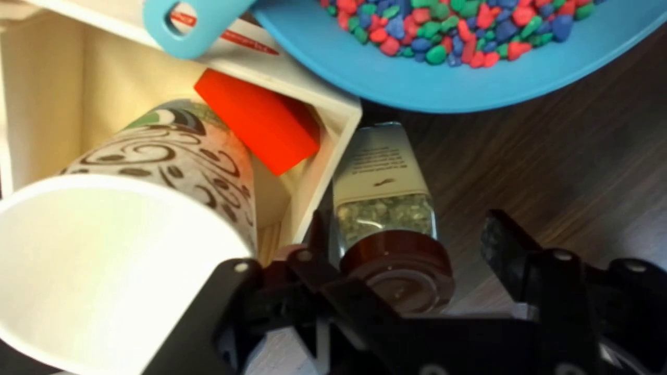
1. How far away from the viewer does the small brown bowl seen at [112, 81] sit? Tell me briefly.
I can't spot any small brown bowl.
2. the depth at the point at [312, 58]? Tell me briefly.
I'd say 13.2cm.
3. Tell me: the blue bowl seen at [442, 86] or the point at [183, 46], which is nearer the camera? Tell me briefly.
The closer one is the point at [183, 46].
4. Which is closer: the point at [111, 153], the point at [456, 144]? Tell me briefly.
It looks like the point at [111, 153] is nearer.
